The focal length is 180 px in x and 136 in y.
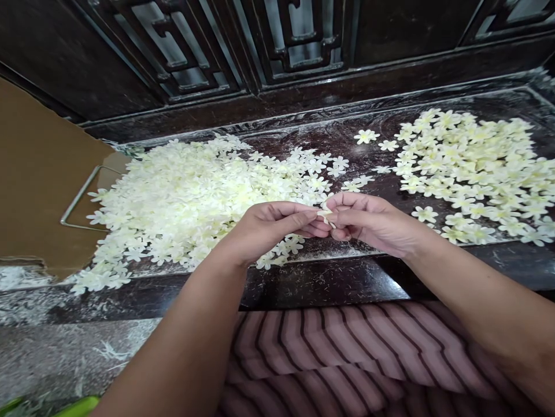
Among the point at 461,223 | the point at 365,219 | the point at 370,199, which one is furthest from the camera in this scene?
the point at 461,223

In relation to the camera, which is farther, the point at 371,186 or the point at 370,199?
the point at 371,186

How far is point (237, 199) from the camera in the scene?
0.288 m

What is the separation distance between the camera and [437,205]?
248 millimetres

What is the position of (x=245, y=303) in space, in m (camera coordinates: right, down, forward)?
(-0.043, 0.173, 0.255)

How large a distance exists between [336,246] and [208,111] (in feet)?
1.487

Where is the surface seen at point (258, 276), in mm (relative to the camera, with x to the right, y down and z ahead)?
(-26, 129, 265)

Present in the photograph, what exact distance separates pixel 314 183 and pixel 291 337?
27.0cm

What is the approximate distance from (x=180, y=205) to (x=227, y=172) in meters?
0.104

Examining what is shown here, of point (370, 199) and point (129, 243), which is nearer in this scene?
point (370, 199)

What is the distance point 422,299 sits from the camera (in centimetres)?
20.2

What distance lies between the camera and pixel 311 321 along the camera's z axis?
7.87 inches

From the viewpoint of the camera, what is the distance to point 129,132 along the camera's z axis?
18.67 inches

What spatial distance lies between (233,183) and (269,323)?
0.248 m

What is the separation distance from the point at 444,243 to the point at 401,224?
0.149ft

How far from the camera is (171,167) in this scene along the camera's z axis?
1.159ft

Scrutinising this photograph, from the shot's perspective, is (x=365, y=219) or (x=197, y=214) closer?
(x=365, y=219)

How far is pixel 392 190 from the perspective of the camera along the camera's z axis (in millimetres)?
278

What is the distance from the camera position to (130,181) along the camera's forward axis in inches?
14.21

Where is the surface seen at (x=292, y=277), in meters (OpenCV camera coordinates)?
(0.022, 0.128, 0.252)

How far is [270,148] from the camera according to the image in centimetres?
38.5

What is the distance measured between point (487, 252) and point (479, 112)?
0.340 m

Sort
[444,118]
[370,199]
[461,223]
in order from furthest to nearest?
1. [444,118]
2. [461,223]
3. [370,199]
